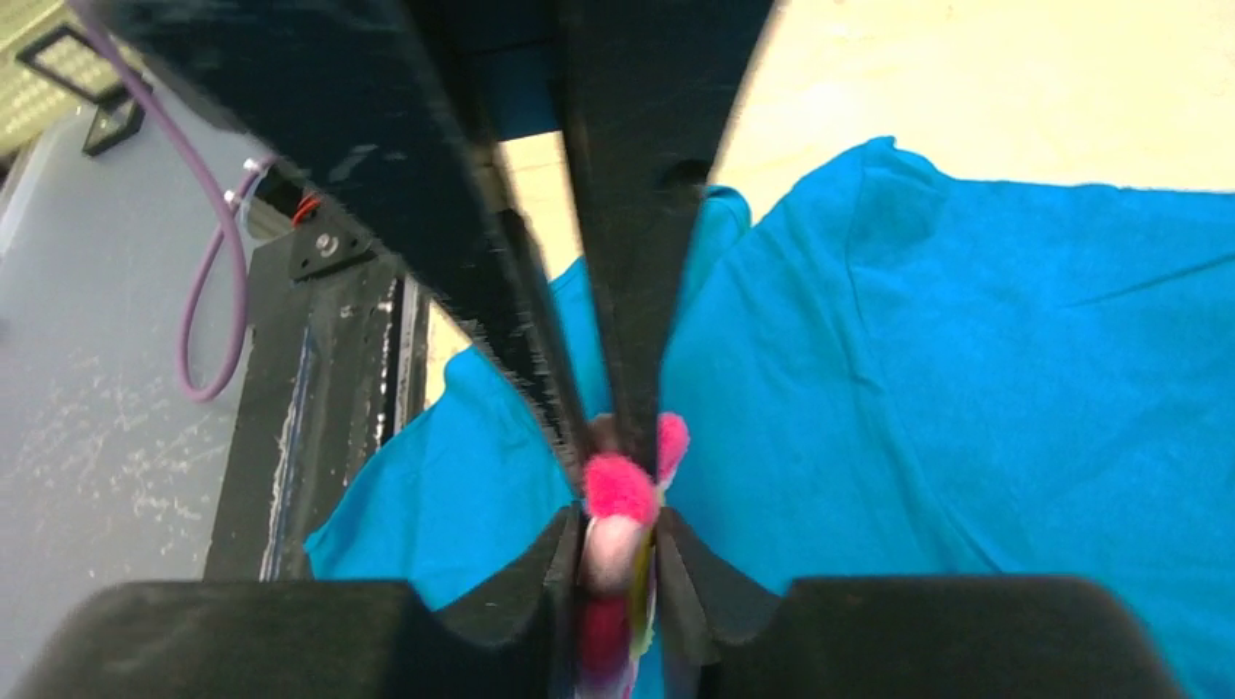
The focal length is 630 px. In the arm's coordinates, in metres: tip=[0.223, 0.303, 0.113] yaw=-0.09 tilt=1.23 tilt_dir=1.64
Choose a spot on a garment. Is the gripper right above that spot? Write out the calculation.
Garment: pixel (950, 379)
Where the gripper would land: (618, 513)
Error right in the picture ≈ 0.085 m
Error up in the picture ≈ 0.059 m
Picture right, in the arm's axes = (cos(yaw), sin(yaw)) = (cos(-0.09), sin(-0.09)) = (0.996, -0.090)
Picture up, in the arm's axes = (-sin(yaw), cos(yaw)) = (0.090, 0.996)
Move = error right * picture right + error up * picture up = 0.085 * (0.996, -0.090) + 0.059 * (0.090, 0.996) = (0.090, 0.051) m
Target = tip + move = (0.223, 0.303) + (0.090, 0.051) = (0.313, 0.354) m
Distance to move = sqrt(0.090^2 + 0.051^2) = 0.103 m
Lined up (within 0.02 m)? 0.103 >= 0.02, so no
